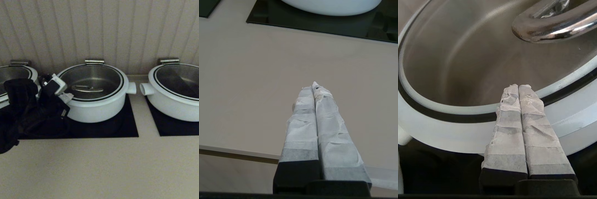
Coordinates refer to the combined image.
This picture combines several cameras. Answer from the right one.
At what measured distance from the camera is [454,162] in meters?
0.26

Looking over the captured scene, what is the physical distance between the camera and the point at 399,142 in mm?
222

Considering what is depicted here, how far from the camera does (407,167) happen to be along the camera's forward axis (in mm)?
292

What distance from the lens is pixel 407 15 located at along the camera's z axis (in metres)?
0.37

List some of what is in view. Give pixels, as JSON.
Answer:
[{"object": "handle", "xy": [569, 22]}]

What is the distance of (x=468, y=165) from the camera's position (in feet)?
0.83

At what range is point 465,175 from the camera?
0.25m

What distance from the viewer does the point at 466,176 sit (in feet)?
0.81
